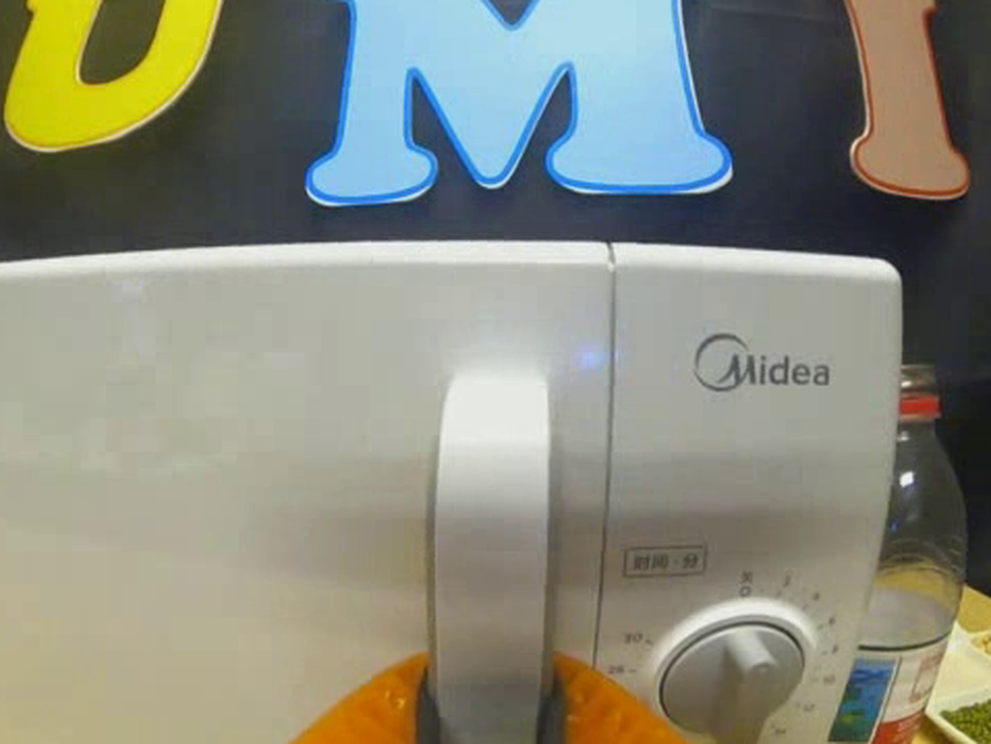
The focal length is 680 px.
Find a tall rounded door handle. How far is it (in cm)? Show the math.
Location: (492, 597)
Edge pixels: (432, 629), (546, 632)
Size in the image = sqrt((546 - 432)^2 + (632 - 629)^2) = 114 px
Actual size: about 2.0 cm
Depth = focal length * actual size / size in the image = 680 * 2.0 / 114 = 11.9 cm
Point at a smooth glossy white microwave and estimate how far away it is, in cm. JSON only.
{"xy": [139, 512], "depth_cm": 14.4}
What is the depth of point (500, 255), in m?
0.139
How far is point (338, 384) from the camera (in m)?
0.141
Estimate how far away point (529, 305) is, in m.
0.139
